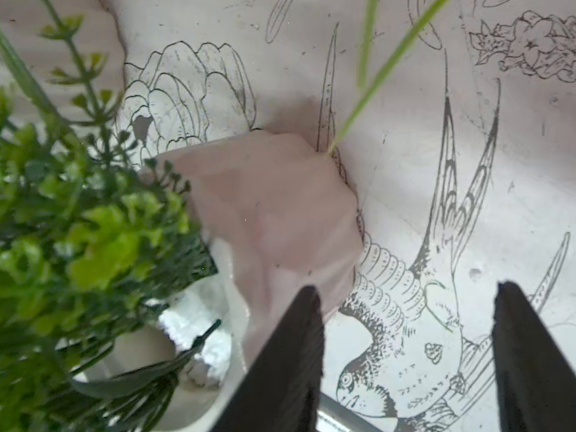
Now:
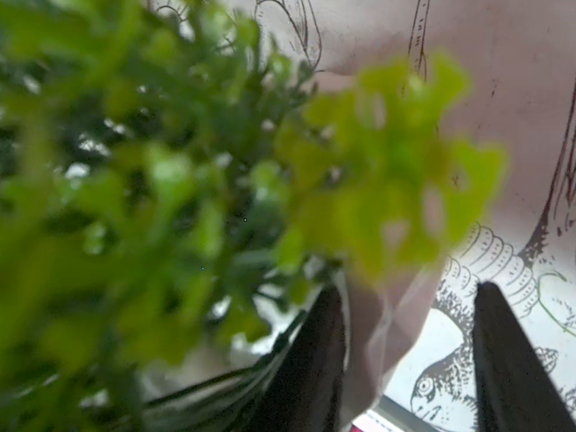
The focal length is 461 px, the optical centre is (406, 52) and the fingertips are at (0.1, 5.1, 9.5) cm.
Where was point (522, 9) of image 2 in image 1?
[401, 74]
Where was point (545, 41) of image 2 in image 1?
[420, 99]
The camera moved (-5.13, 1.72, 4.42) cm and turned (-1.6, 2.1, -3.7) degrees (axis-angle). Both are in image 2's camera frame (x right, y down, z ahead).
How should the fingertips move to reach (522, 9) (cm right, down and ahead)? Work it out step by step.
In image 1: (401, 74)
Lens distortion: small
Without the rotation = (401, 74) rotated by (1.6, -2.1, 3.7) degrees = (383, 60)
Shift in x = 383 - 522 = -139 px
Pixels from centre = 383 - 406 = -23 px
Depth = (focal length × move right - pixels from centre × move ahead) / shift = (461 × (-5.13) - (-23) × 4.42) / (-139) = (-2364.93 - (-101.66)) / (-139) = -2263.27 / (-139) = 16.3 cm
Right of the camera = (x - centre x) × depth / focal length = (522 - 406) × 16.3 / 461 = 4.1 cm
Down from the camera = (y - centre y) × depth / focal length = (9 - 52) × 16.3 / 461 = -1.5 cm
From the fingertips = (right, down, depth) - fingertips = (4.1, -1.5, 16.3) - (0.1, 5.1, 9.5) = (4.0, -6.6, 6.8) cm
If I closed now, would that point be between the fingertips? no
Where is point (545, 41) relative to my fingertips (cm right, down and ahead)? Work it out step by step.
In image 1: (420, 99)
Lens distortion: small
Without the rotation = (420, 99) rotated by (1.6, -2.1, 3.7) degrees = (400, 86)
Shift in x = 400 - 545 = -145 px
Pixels from centre = 400 - 406 = -6 px
Depth = (focal length × move right - pixels from centre × move ahead) / shift = (461 × (-5.13) - (-6) × 4.42) / (-145) = (-2364.93 - (-26.52)) / (-145) = -2338.41 / (-145) = 16.1 cm
Right of the camera = (x - centre x) × depth / focal length = (545 - 406) × 16.1 / 461 = 4.9 cm
Down from the camera = (y - centre y) × depth / focal length = (41 - 52) × 16.1 / 461 = -0.4 cm
From the fingertips = (right, down, depth) - fingertips = (4.9, -0.4, 16.1) - (0.1, 5.1, 9.5) = (4.8, -5.5, 6.6) cm
If I closed now, would that point be between the fingertips? no
